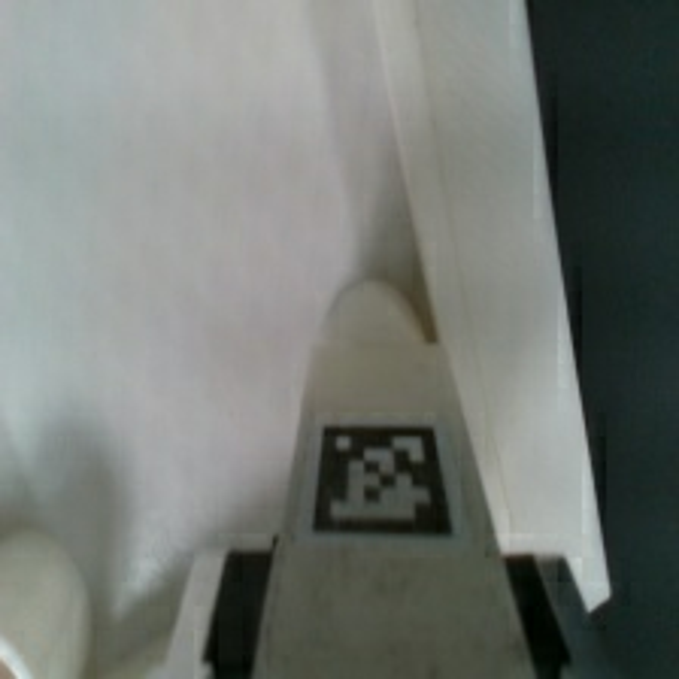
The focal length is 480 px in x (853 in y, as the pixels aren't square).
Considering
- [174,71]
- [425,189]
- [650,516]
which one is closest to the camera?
[425,189]

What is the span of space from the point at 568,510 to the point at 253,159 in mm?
93

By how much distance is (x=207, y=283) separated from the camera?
13.1 cm

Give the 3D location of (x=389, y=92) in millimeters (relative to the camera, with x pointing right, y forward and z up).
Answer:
(11, 121, 34)

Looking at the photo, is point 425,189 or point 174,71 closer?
point 425,189

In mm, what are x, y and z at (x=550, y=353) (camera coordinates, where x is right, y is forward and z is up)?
(46, 108, -2)

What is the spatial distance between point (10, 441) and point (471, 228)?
134 mm

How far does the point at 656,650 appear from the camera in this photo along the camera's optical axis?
15.5 cm

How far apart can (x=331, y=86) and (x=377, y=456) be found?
6.5 cm

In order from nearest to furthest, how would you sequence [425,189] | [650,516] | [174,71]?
[425,189]
[174,71]
[650,516]

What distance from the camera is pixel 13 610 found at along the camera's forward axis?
0.127 meters

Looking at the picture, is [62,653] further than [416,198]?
Yes

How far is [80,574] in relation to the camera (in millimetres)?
149

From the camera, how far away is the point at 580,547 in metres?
0.118

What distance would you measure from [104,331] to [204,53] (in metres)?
0.052

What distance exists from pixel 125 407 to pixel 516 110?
113 millimetres

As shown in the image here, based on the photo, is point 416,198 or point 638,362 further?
point 638,362

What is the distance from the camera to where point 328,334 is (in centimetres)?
12.7

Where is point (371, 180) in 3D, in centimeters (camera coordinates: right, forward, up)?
(0.7, 12.6, 2.3)

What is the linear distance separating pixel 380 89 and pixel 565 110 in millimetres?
49

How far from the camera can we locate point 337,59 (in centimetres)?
12.1

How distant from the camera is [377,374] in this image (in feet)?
0.307

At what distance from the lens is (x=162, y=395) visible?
0.138 metres
